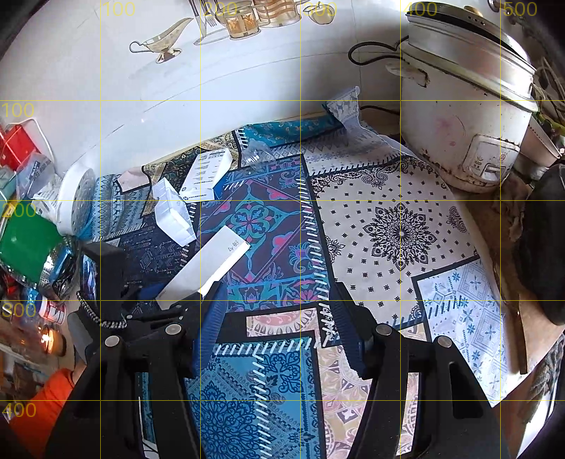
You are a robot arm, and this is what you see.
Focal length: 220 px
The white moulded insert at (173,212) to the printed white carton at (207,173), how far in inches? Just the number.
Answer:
4.5
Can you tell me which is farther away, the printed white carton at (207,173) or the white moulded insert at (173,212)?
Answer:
printed white carton
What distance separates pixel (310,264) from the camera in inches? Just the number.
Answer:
10.2
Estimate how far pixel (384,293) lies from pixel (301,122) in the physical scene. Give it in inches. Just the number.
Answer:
12.0
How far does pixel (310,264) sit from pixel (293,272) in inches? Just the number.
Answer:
0.9
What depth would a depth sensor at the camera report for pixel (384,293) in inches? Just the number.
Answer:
8.5
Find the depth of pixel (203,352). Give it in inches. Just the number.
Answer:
3.0
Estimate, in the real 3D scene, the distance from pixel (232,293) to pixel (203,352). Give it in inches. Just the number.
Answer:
7.4
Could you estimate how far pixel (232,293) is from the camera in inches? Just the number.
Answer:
10.2
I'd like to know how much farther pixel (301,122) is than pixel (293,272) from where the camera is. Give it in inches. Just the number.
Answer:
3.6
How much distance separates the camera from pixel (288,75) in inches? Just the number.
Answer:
12.1
